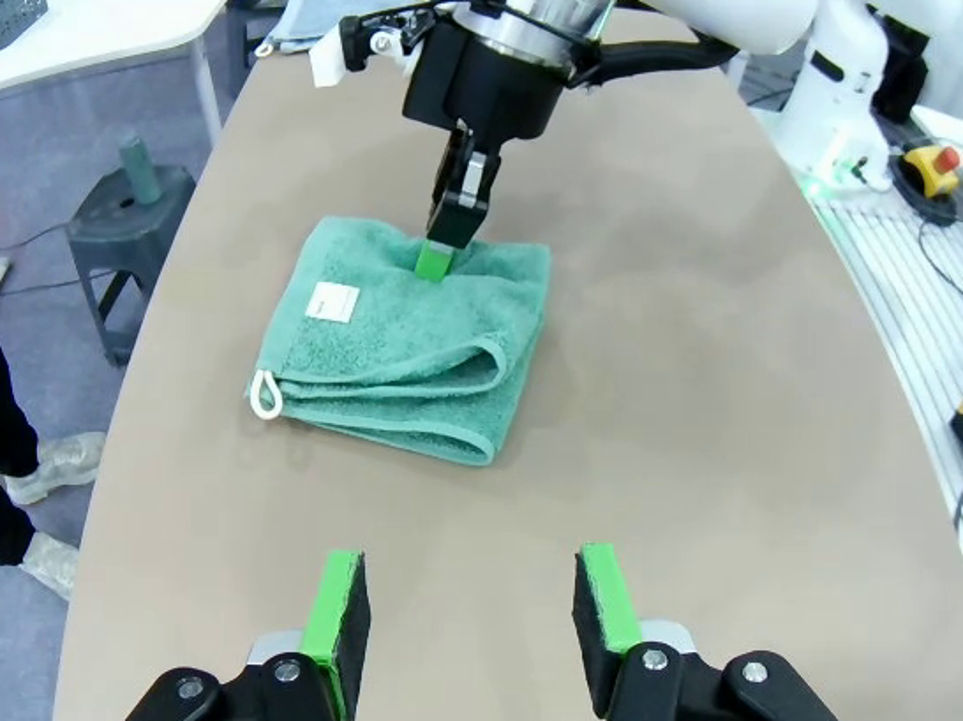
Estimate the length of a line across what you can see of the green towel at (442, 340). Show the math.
Real span ≈ 17.6 cm
Edges: (281, 303), (530, 361)
Span in the image = √((530 - 281)² + (361 - 303)²) = 256 px
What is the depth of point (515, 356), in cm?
40.6
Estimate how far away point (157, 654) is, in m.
0.31
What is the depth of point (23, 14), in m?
0.84
